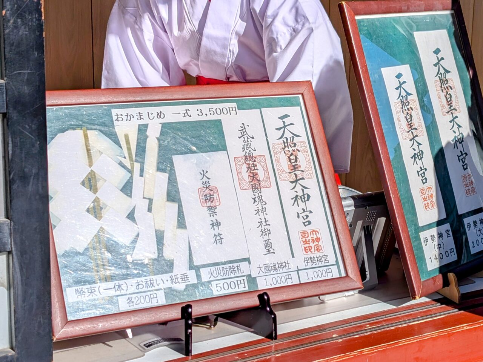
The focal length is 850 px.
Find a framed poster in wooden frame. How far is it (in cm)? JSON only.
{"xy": [189, 202], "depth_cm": 127.1}
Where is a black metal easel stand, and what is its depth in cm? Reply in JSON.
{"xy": [239, 317], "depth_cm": 130.6}
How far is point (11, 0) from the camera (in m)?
1.005
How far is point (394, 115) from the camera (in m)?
1.402
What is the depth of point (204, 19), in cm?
163.3
